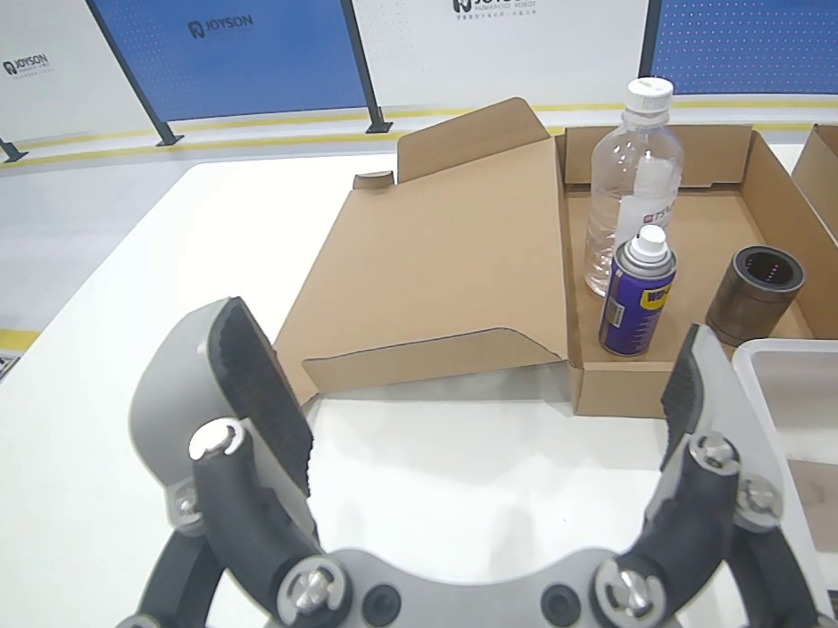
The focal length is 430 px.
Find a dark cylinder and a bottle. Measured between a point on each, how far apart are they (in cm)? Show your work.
Dark cylinder: at (775, 280), depth ≈ 32.7 cm
Bottle: at (635, 166), depth ≈ 30.0 cm
Gap across the image ≈ 14.4 cm
Depth gap = 32.7 − 30.0 = 2.7 cm
Straight-line distance = √(gap across the image² + depth gap²) = √(14.4² + 2.7²) = 14.7 cm
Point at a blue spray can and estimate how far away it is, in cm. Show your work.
Location: (643, 267)
Edges: (608, 282), (666, 297)
Size in pixels = √((666 − 608)² + (297 − 282)²) = 60 px
Real size ≈ 4.1 cm
Distance from the camera = focal length × real size ÷ size in pixels = 430 × 4.1 ÷ 60 = 29.4 cm
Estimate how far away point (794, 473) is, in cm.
28.1
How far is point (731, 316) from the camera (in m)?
0.334
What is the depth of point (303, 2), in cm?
213.7
